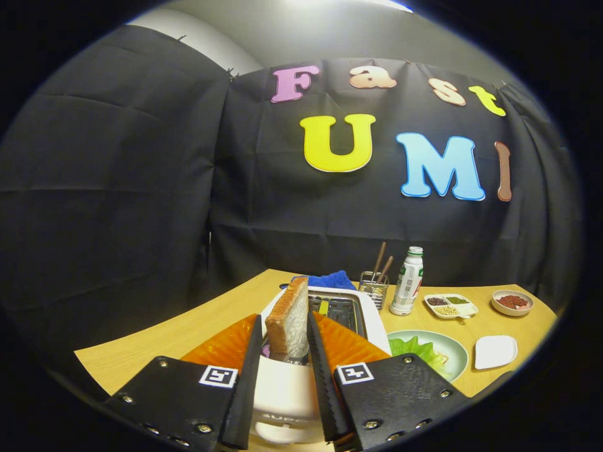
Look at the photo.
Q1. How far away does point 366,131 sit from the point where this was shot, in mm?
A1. 749 mm.

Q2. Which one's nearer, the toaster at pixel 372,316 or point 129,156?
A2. The toaster at pixel 372,316.

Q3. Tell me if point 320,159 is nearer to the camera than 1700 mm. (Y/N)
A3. Y.

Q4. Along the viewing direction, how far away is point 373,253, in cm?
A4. 73.0 cm.

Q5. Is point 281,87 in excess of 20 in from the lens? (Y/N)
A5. Y.

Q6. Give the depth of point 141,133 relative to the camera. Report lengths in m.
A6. 0.533 m.

